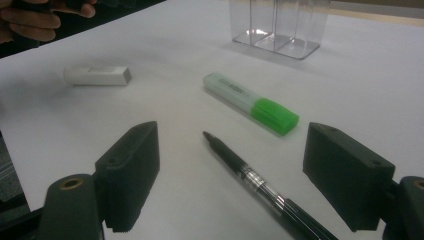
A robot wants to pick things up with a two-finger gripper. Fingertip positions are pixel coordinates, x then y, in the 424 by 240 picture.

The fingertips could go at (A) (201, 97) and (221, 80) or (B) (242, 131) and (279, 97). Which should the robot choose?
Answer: B

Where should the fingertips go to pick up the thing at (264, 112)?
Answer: [[217, 114], [267, 91]]

